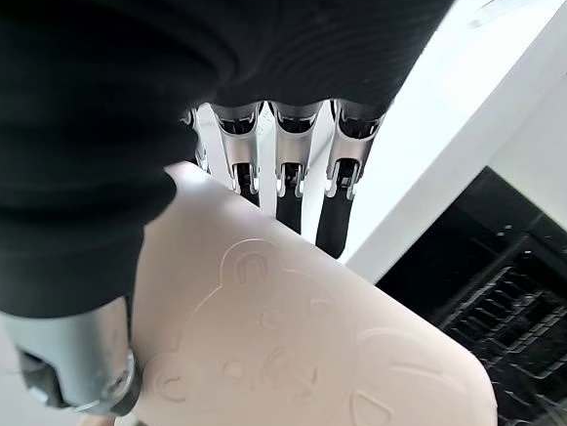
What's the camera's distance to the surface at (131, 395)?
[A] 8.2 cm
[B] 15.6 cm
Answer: [A]
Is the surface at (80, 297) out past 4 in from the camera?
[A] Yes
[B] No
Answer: [B]
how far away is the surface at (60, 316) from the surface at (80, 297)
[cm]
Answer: 0.6 cm.
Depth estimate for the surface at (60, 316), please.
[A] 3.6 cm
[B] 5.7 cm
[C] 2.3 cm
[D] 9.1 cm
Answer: [B]
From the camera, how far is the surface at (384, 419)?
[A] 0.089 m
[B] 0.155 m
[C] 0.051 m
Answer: [A]
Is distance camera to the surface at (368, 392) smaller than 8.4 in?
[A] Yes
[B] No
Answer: [A]
